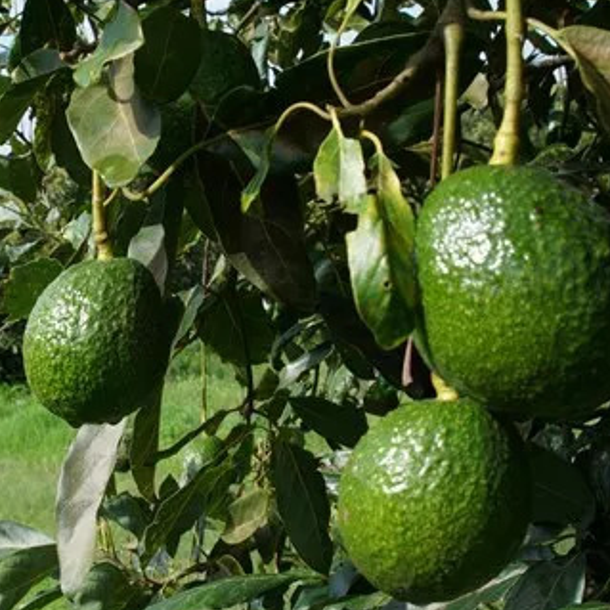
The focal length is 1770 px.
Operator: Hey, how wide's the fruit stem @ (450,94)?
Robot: 0.5 centimetres.
